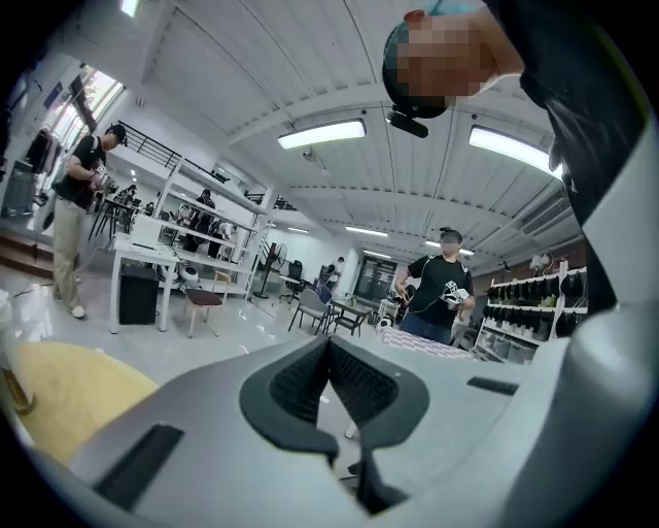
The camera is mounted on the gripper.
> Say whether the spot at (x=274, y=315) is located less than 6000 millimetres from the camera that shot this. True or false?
True
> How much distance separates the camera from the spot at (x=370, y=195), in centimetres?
300.8 centimetres
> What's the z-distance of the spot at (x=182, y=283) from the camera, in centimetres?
187.9 centimetres
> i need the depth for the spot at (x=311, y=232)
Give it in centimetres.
528.8 centimetres
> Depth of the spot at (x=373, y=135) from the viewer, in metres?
1.667 metres
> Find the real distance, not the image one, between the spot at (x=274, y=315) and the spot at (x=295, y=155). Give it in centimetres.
306.2 centimetres
